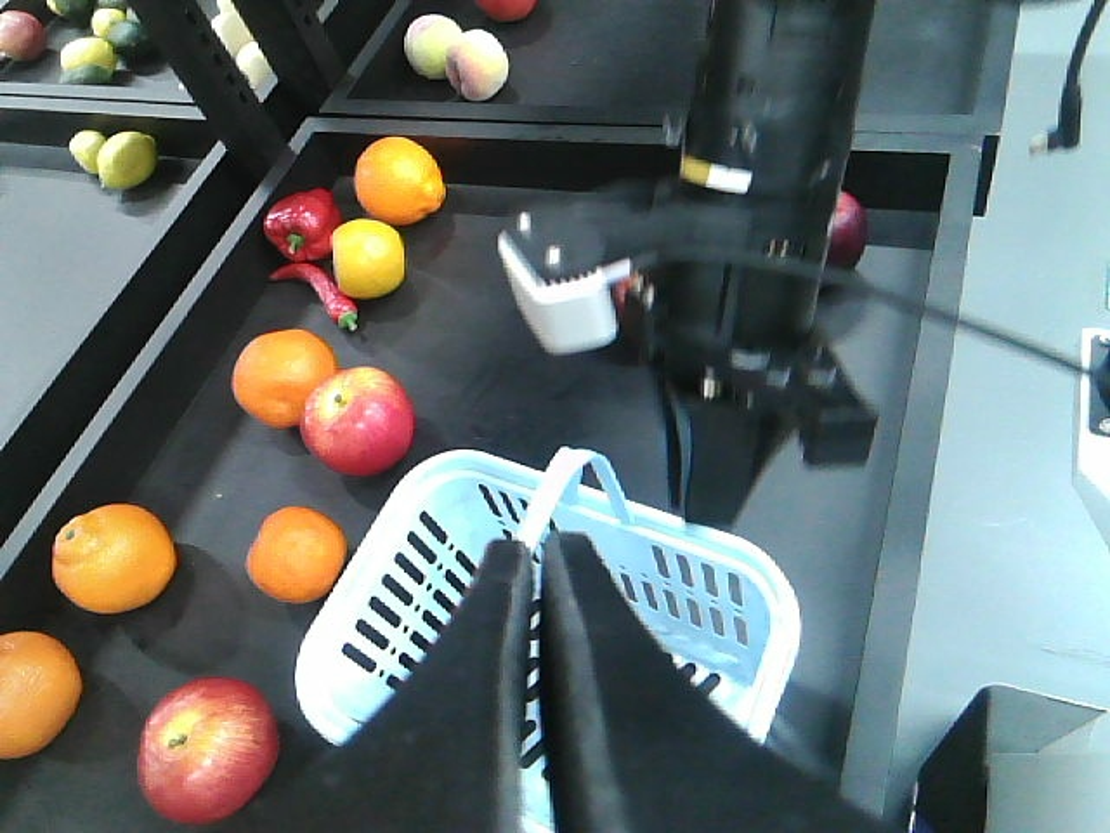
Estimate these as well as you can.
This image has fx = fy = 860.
If the camera's axes are x right, y up, z backward, what are the coordinates of the red pepper relative to the camera, in centimeters?
[-25.9, 16.9, -93.4]

What are the camera-frame x, y, z coordinates of the red apple, in centimeters? The axes are x right, y up, z backward.
[-22.5, -24.4, -59.6]

